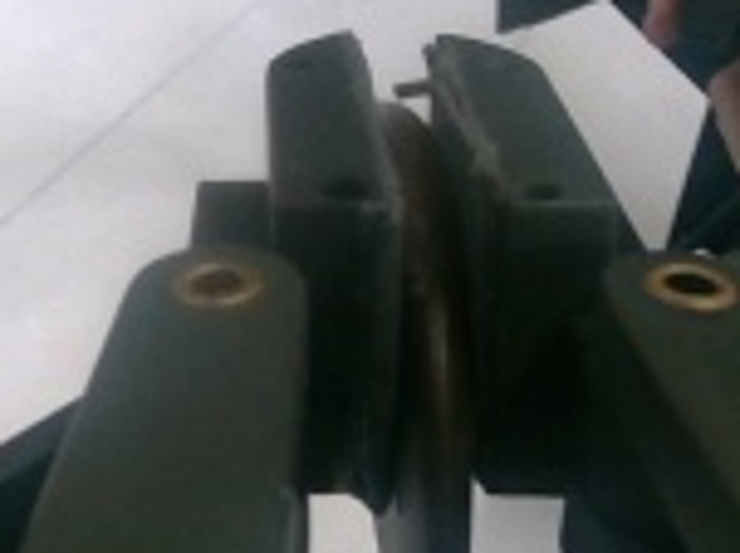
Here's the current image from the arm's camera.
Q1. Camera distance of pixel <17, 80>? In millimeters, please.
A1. around 296 mm

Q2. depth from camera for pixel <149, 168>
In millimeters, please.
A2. around 312 mm

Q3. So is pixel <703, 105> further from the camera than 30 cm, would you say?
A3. yes

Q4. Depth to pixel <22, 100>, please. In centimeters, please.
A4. around 29.5 cm

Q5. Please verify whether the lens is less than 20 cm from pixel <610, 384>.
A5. yes

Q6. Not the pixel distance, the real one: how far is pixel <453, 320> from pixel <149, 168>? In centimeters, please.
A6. around 23.4 cm

